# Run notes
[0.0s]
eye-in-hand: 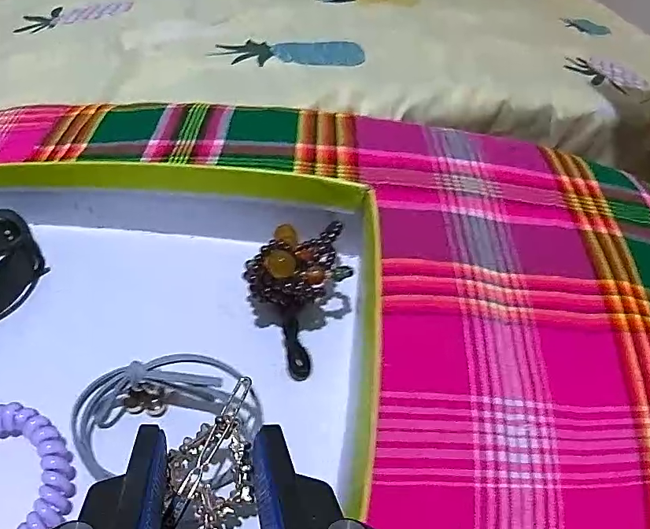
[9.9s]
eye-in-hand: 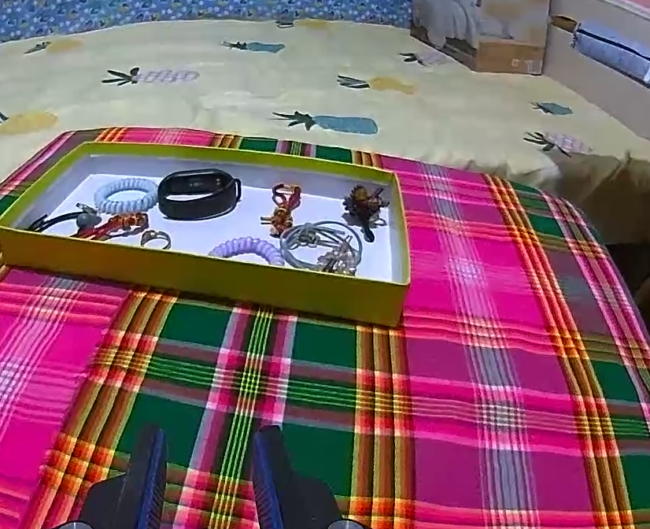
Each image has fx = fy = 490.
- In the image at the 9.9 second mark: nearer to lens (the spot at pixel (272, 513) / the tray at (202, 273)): the spot at pixel (272, 513)
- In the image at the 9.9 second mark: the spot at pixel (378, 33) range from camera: 146.8 cm
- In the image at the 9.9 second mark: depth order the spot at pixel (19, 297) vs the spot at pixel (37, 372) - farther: the spot at pixel (19, 297)
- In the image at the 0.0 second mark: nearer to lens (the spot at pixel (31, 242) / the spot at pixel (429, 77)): the spot at pixel (31, 242)
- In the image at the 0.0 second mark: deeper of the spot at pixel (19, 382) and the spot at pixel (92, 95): the spot at pixel (92, 95)
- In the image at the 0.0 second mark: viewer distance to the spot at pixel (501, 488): 13.3 cm
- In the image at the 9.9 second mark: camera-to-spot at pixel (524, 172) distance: 76.2 cm
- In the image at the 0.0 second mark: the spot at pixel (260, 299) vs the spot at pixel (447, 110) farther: the spot at pixel (447, 110)
